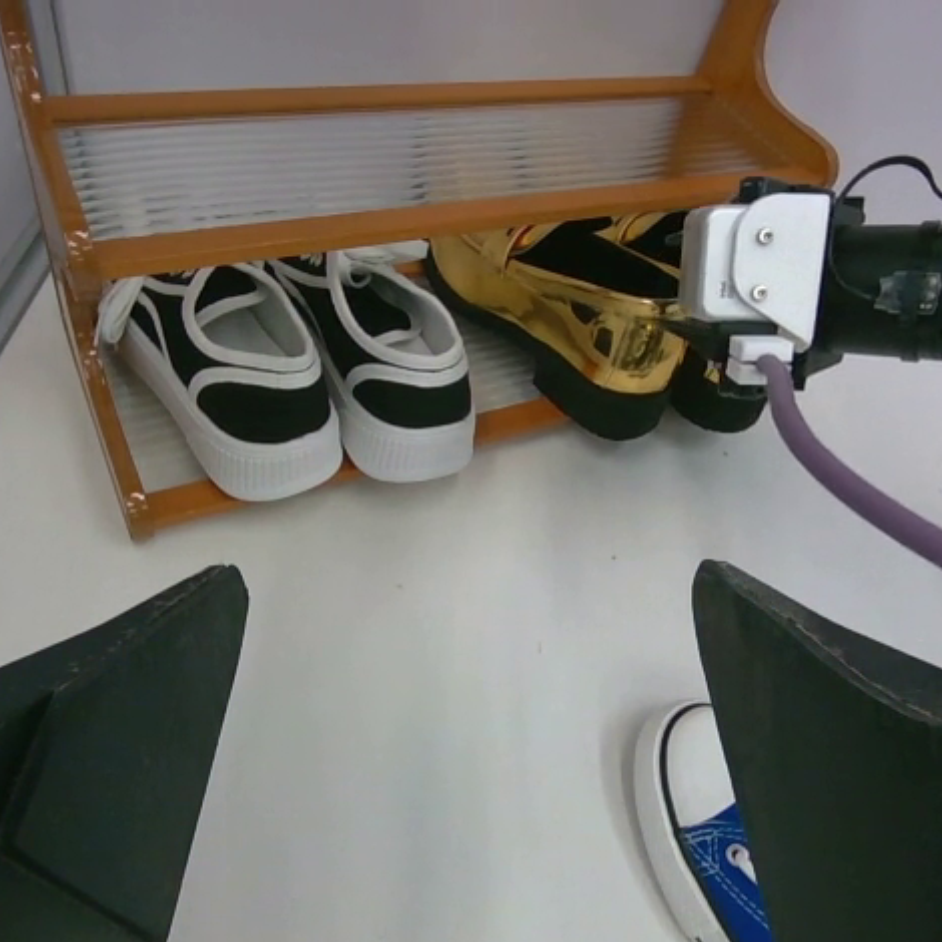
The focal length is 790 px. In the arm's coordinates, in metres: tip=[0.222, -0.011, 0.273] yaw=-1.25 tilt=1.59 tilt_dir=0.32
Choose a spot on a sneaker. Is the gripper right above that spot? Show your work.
Sneaker: at (217, 339)
Where the gripper would land: (346, 909)
Offset right in the picture ≈ -0.103 m
Offset up in the picture ≈ 0.249 m
Picture right, in the arm's axes = (cos(yaw), sin(yaw)) = (cos(-1.25), sin(-1.25)) = (0.315, -0.949)
Picture up, in the arm's axes = (-sin(yaw), cos(yaw)) = (0.949, 0.315)
Move = offset right × picture right + offset up × picture up = -0.103 × (0.315, -0.949) + 0.249 × (0.949, 0.315) = (0.204, 0.176) m
New position = tip + move = (0.222, -0.011) + (0.204, 0.176) = (0.426, 0.165) m
Length of the move = √(0.204² + 0.176²) = 0.269 m
Lined up (within 0.02 m)? 0.269 ≥ 0.02, so no
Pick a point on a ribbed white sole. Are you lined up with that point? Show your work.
Ribbed white sole: at (253, 472)
Where the gripper would land: (346, 909)
Offset right in the picture ≈ -0.074 m
Offset up in the picture ≈ 0.195 m
Picture right, in the arm's axes = (cos(yaw), sin(yaw)) = (cos(-1.25), sin(-1.25)) = (0.315, -0.949)
Picture up, in the arm's axes = (-sin(yaw), cos(yaw)) = (0.949, 0.315)
Move = offset right × picture right + offset up × picture up = -0.074 × (0.315, -0.949) + 0.195 × (0.949, 0.315) = (0.162, 0.132) m
New position = tip + move = (0.222, -0.011) + (0.162, 0.132) = (0.384, 0.121) m
Length of the move = √(0.162² + 0.132²) = 0.209 m
Lined up (within 0.02 m)? 0.209 ≥ 0.02, so no
